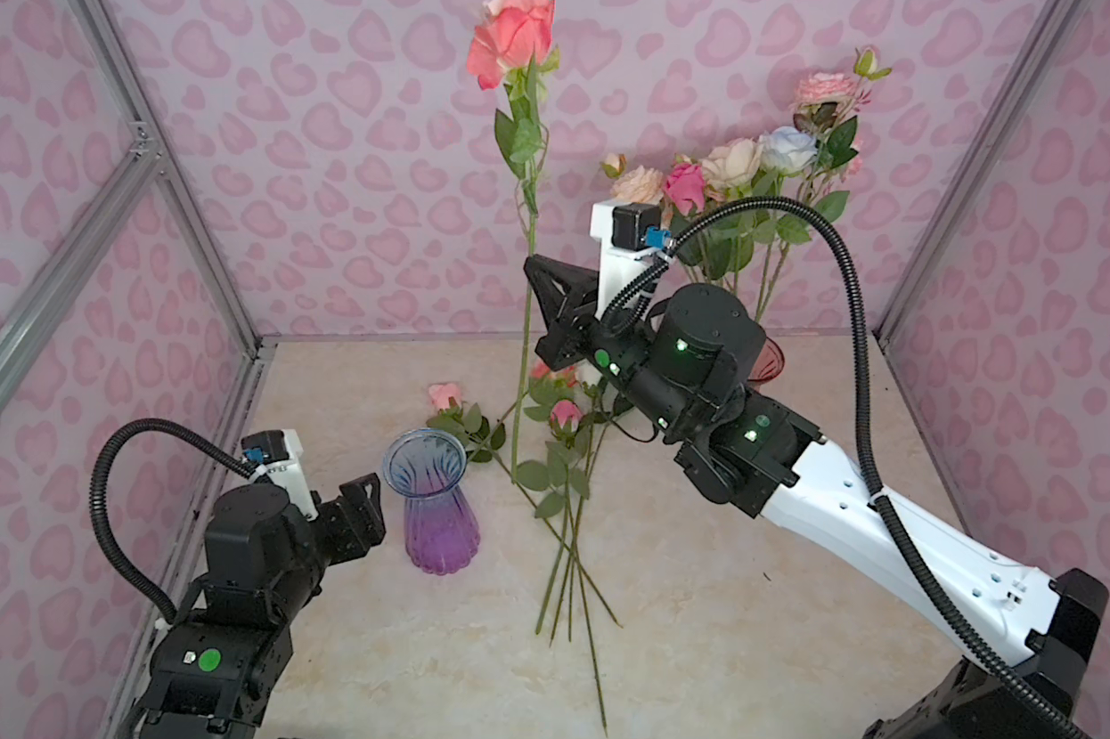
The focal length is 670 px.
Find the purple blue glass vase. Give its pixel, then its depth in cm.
(425, 466), 85.0 cm
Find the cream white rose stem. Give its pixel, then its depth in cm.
(730, 166), 79.9 cm
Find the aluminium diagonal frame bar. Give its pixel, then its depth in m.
(44, 272), 0.758 m
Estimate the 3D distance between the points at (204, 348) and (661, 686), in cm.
89.8
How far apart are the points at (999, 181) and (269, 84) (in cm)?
105.0
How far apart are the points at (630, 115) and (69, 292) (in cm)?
75.1
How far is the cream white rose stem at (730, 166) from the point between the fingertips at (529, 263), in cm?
34.0
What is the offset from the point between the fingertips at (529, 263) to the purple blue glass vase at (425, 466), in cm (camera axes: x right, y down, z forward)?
-13.4, 21.2, 23.8
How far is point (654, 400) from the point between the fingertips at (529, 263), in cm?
18.2
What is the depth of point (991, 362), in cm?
100.7
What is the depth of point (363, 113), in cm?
95.2
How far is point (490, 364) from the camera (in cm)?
120.2
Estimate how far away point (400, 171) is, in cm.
101.8
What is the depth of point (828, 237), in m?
0.505
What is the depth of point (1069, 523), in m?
0.862
